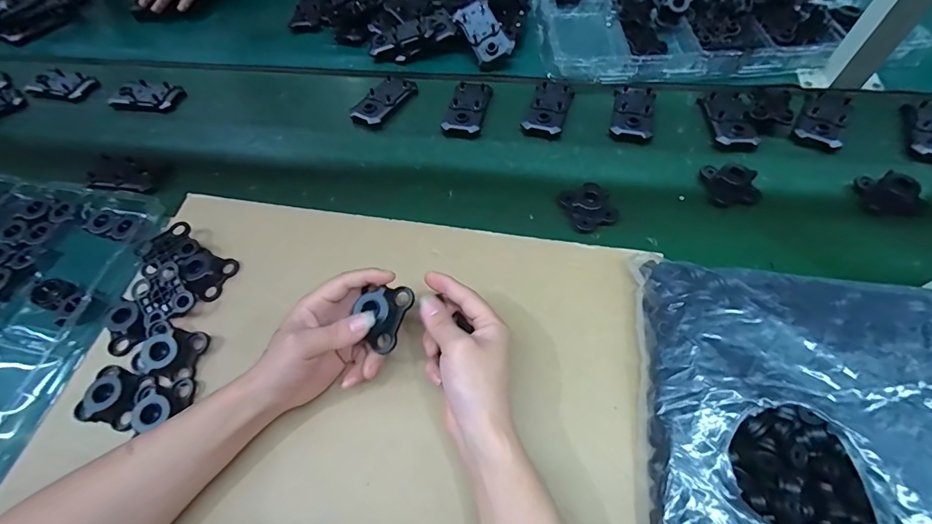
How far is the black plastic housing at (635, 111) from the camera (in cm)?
55.2
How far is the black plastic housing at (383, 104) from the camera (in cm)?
59.3
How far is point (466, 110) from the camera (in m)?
0.569
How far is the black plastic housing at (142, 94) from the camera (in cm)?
63.0
